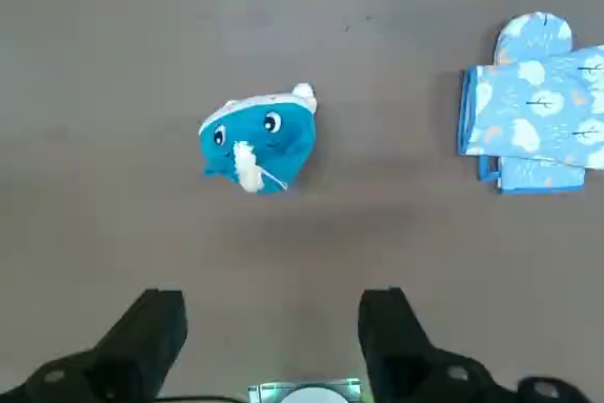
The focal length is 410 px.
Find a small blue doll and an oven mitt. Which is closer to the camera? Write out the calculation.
Small blue doll: at (259, 141), depth ≈ 43.7 cm
Oven mitt: at (546, 103), depth ≈ 56.8 cm
Comparison: 43.7 < 56.8
Answer: small blue doll
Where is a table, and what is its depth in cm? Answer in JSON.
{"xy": [88, 40], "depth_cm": 59.4}
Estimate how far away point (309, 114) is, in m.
0.480
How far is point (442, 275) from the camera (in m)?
0.669
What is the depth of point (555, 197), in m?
0.638
